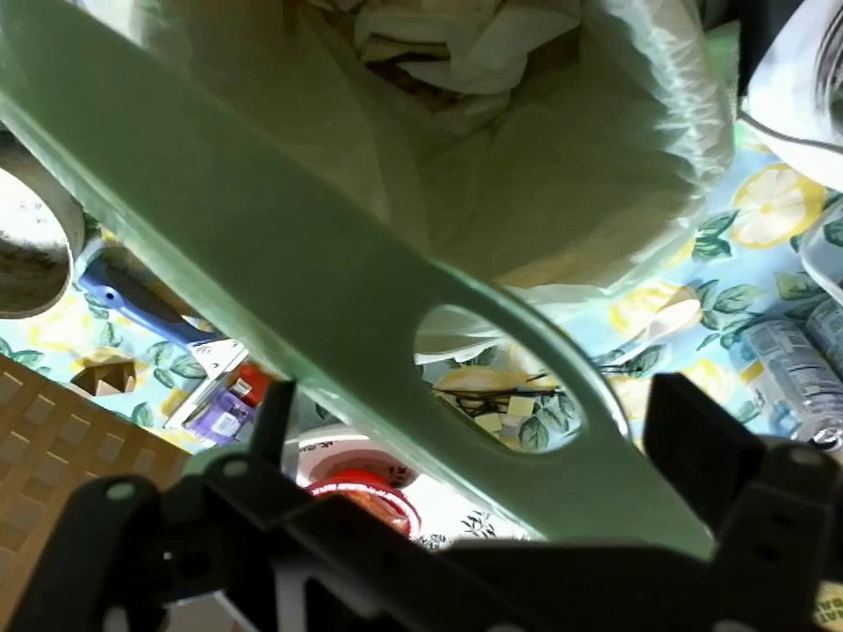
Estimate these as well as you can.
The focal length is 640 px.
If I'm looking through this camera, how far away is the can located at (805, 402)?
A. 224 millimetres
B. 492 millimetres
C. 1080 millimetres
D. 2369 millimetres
B
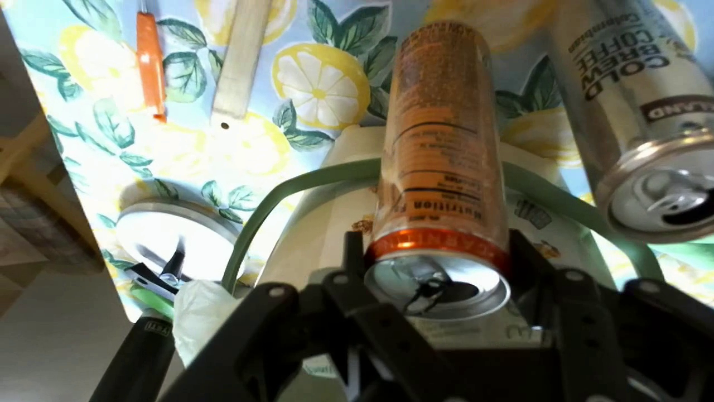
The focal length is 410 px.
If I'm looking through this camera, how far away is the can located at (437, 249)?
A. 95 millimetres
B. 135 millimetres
B
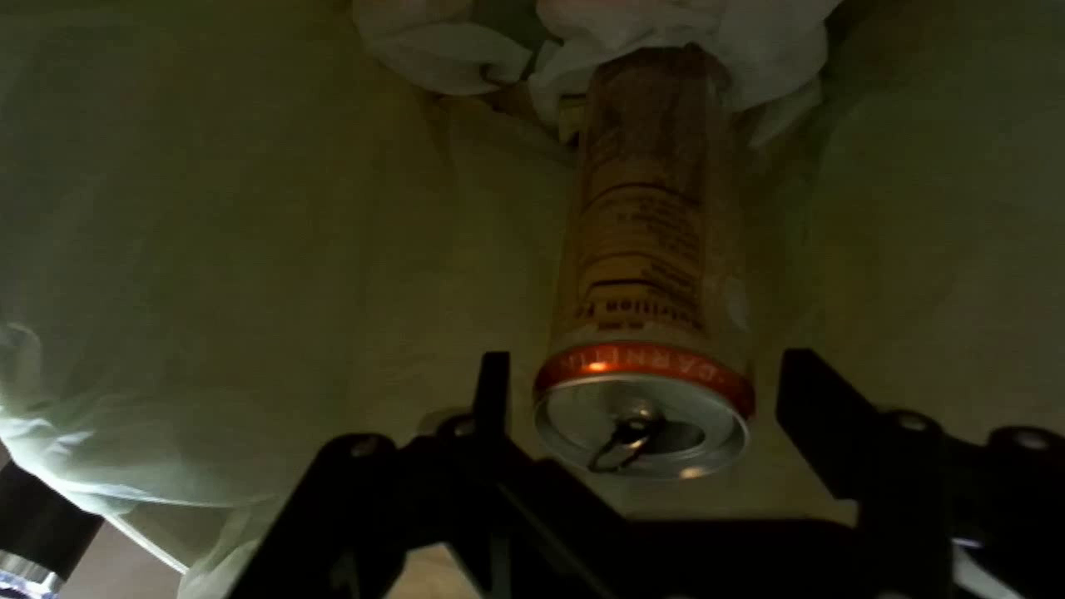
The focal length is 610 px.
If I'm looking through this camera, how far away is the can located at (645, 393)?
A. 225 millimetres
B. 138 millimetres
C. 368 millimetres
B
